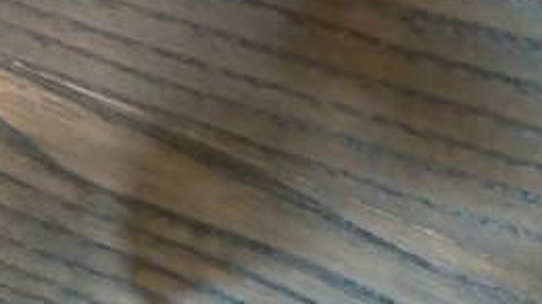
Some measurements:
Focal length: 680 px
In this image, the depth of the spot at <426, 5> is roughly 0.101 m.
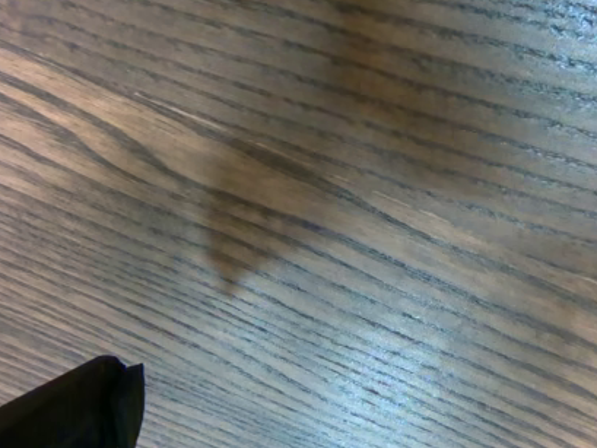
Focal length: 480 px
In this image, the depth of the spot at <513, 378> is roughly 0.114 m.
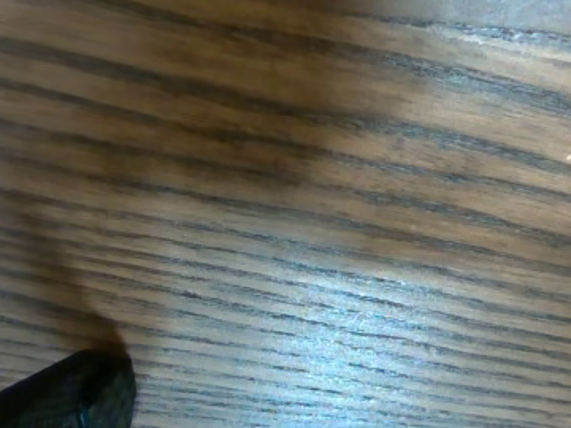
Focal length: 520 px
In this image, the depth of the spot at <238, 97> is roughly 0.079 m.
